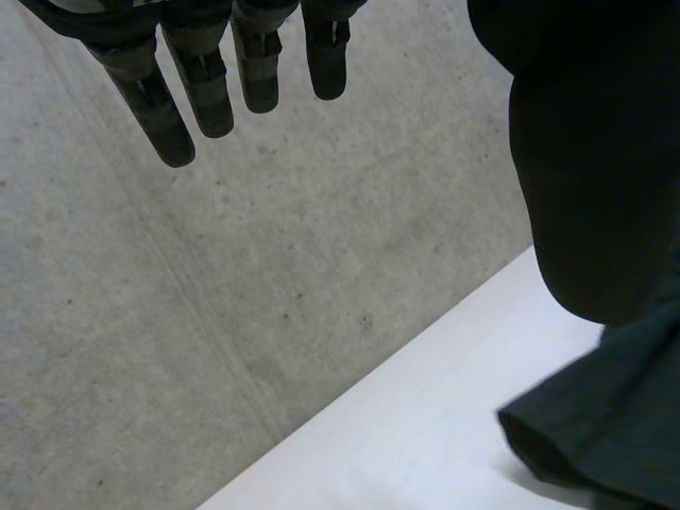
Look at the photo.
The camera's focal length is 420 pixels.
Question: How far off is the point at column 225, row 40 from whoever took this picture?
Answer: About 67.9 cm.

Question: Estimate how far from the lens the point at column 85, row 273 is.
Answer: About 54.5 cm.

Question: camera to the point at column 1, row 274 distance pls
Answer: About 50.8 cm.

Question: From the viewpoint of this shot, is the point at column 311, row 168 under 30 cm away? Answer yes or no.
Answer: No.

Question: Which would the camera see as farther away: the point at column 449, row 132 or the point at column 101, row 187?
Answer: The point at column 449, row 132.

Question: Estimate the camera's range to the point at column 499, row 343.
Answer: About 51.4 cm.

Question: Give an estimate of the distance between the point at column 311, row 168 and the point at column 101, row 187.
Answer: About 31.6 cm.

